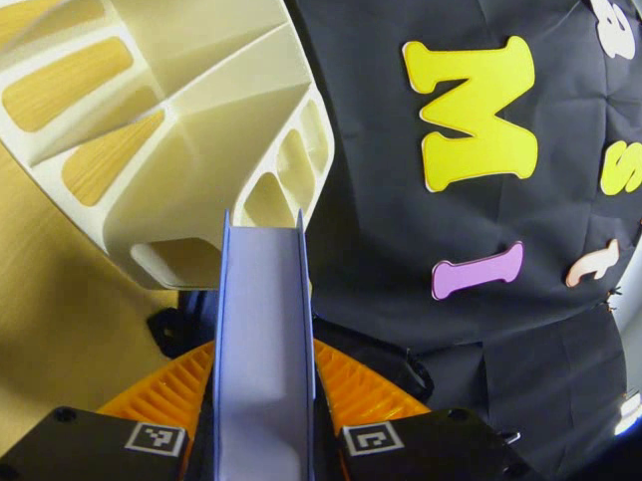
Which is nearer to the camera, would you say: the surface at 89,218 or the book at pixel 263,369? I'd say the book at pixel 263,369.
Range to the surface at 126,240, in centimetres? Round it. 21 centimetres, roughly.
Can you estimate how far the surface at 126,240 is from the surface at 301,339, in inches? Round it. My estimate is 7 inches.
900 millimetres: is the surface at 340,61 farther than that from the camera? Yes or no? no
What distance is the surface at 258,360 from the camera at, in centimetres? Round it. It's 11 centimetres away.
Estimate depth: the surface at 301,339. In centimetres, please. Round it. Its depth is about 12 centimetres.
